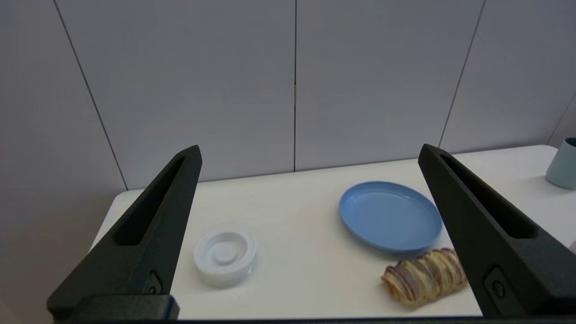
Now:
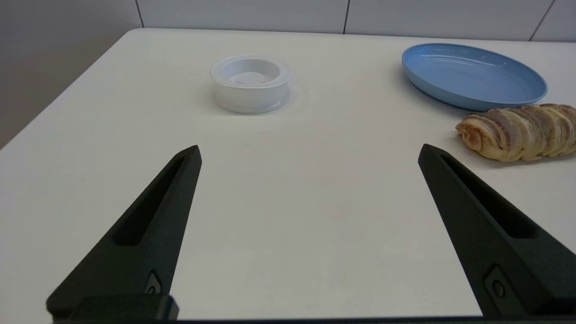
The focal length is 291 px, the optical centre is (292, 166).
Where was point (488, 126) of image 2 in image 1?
[399, 283]
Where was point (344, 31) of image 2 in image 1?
[294, 169]
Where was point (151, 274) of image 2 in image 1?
on the gripper
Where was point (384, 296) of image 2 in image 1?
out of view
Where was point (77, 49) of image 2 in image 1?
[67, 213]
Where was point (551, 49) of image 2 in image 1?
hidden
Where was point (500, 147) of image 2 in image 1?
[410, 299]
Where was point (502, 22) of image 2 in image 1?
[412, 148]
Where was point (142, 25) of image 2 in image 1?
[126, 188]
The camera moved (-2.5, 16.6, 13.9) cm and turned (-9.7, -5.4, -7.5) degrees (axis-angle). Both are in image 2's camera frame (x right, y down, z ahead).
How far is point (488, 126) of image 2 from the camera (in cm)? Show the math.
In image 1: (399, 283)
Lens distortion: small
Without the rotation = (399, 283) rotated by (9.7, 5.4, 7.5) degrees = (411, 246)
Parallax in y = 246 - 126 = 120 px
Pixels from centre = 246 - 166 = 80 px
Depth = (focal length · move down - pixels from centre · move ahead) / parallax = (291 · 16.6 - 80 · 13.9) / 120 = (4830.6 - 1112) / 120 = 3718.6 / 120 = 31.0 cm
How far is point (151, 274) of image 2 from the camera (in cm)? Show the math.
In image 1: it moves with the camera, so can't triangulate
Estimated depth ≈ 7.2 cm
